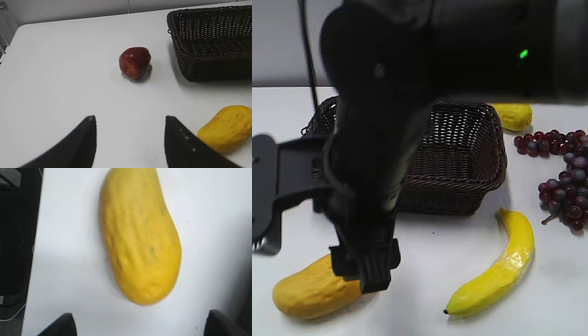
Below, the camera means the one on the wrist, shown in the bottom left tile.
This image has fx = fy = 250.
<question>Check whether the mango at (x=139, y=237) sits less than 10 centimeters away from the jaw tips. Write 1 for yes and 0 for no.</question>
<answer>1</answer>
